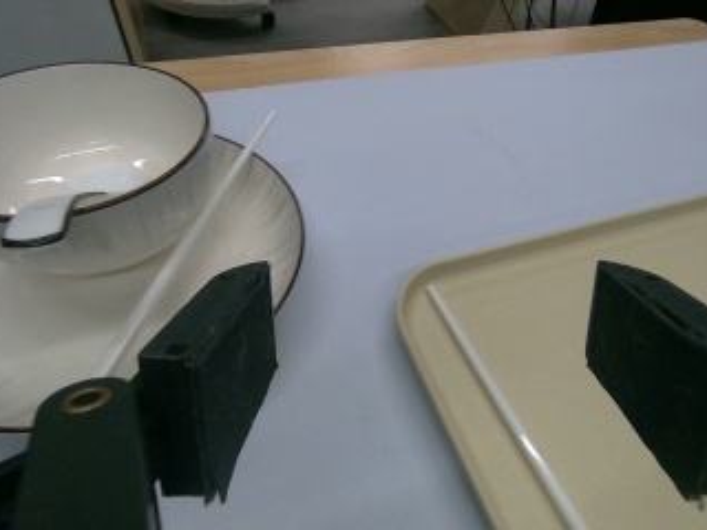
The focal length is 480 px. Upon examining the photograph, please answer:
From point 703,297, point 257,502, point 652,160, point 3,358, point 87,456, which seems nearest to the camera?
point 87,456

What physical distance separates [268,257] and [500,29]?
1.65m

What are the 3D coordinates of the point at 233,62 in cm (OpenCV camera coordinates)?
(-10.6, -17.9, 43.1)

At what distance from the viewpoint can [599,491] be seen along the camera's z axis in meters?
0.19

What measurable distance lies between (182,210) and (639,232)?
26.5 cm

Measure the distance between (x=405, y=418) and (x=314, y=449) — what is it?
41mm

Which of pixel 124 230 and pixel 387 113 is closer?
pixel 124 230

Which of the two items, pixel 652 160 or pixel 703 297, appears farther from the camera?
pixel 652 160

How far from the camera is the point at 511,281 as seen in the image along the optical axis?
259 millimetres

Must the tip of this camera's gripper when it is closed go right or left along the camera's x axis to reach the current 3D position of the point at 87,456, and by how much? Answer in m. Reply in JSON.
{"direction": "left", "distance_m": 0.047}

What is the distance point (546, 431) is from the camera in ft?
0.67

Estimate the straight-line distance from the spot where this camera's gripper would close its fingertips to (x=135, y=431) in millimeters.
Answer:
69

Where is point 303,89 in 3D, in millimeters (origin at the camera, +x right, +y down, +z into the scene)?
(-38, -137, 375)

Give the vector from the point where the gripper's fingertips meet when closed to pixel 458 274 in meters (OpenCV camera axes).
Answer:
(0.040, -0.002, 0.144)

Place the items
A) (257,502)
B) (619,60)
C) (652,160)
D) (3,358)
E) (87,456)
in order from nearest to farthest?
(87,456)
(257,502)
(3,358)
(652,160)
(619,60)

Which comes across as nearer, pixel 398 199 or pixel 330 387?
pixel 330 387

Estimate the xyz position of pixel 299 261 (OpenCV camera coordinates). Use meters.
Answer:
(-0.025, -0.002, 0.223)

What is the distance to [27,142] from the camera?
242mm

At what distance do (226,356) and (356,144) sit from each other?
27.6cm

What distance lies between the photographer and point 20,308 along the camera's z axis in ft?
0.75

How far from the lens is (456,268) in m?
0.26

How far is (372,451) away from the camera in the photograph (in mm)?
198

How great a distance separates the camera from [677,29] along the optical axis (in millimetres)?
555

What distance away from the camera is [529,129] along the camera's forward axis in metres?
0.36

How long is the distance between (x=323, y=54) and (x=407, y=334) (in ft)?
1.09

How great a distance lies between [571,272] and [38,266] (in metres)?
0.26

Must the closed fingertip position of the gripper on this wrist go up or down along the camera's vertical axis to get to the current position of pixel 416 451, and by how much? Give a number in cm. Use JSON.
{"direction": "down", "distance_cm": 7.1}
